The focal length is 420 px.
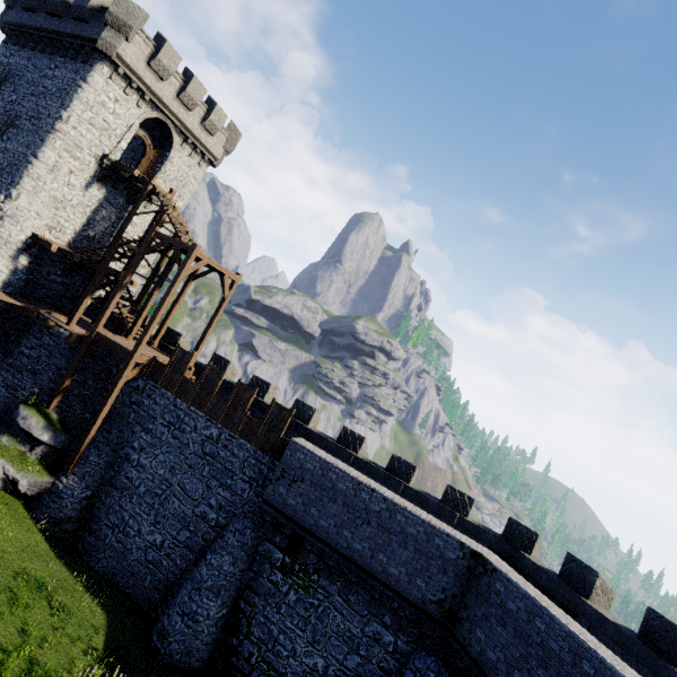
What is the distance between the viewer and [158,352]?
24.2m

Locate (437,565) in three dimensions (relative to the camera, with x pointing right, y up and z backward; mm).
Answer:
(3449, -7846, -14899)

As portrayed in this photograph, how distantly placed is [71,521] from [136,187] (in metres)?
19.7

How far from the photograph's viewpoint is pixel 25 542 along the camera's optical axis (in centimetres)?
1770

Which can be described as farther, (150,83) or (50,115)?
(150,83)

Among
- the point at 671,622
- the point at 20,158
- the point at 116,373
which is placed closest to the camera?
the point at 671,622

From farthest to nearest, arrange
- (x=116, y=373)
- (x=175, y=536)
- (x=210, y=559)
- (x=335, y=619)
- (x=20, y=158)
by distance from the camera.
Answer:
(x=20, y=158)
(x=116, y=373)
(x=175, y=536)
(x=210, y=559)
(x=335, y=619)

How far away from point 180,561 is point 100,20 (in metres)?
28.1

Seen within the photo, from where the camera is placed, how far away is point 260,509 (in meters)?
18.0

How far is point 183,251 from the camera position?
22.5m

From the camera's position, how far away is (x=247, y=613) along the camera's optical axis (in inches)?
678

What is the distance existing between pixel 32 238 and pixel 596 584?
30.4 m

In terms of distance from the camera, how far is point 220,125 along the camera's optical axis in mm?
29908

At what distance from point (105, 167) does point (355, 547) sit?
24.9 m

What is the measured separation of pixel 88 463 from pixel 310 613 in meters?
12.0

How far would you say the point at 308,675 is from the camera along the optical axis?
1600cm

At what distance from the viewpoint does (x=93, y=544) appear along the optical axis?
2016 cm

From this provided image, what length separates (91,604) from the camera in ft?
55.6

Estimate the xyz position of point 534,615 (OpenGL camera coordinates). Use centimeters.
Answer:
(561, -789, -1221)

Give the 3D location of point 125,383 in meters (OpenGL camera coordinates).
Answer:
(-10.60, -2.18, -21.71)

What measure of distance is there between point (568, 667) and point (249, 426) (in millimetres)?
13423

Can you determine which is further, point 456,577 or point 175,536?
point 175,536

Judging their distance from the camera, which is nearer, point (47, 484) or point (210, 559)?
point (210, 559)
